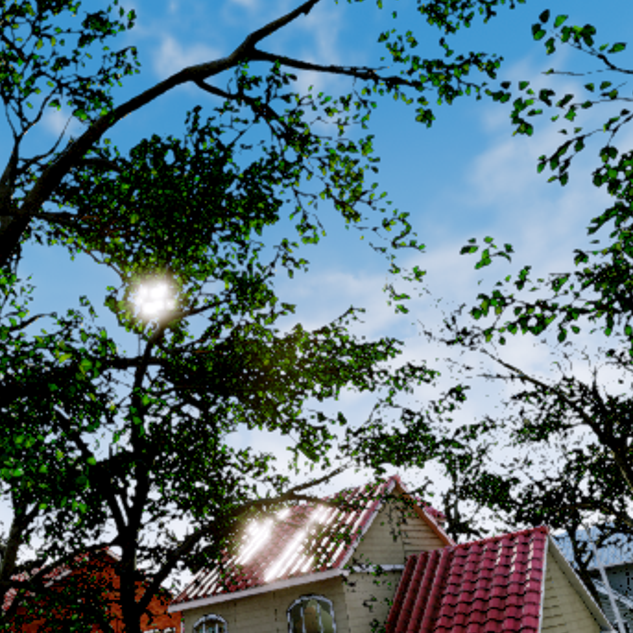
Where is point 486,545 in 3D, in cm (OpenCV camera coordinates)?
(563, 769, 1965)

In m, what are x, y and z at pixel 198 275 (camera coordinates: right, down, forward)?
(-3.29, -1.09, 16.24)

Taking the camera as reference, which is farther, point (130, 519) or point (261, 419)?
point (261, 419)

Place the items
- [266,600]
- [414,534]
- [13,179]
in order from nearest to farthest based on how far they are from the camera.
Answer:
1. [13,179]
2. [266,600]
3. [414,534]

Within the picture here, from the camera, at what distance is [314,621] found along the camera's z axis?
20.8 metres

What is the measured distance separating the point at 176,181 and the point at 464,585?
1565 centimetres

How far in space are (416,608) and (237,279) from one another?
564 inches

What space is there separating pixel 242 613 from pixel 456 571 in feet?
25.3

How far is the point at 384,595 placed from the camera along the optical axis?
776 inches

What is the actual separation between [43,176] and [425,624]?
17.3 m

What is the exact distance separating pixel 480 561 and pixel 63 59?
1822 centimetres

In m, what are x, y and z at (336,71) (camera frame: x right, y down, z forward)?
(0.50, -6.49, 15.98)

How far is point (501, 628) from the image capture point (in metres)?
16.3

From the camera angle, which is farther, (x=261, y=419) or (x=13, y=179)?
(x=13, y=179)

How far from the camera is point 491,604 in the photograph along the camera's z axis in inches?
674

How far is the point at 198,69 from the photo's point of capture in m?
16.2

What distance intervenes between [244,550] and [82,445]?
1221 centimetres

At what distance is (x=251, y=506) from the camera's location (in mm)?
12140

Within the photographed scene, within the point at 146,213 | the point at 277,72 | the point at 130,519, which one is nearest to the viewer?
the point at 146,213

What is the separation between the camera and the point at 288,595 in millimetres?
19572

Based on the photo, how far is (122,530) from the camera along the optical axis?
1397 cm

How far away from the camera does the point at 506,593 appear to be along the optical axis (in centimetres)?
1729

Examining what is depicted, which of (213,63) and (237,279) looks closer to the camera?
(237,279)
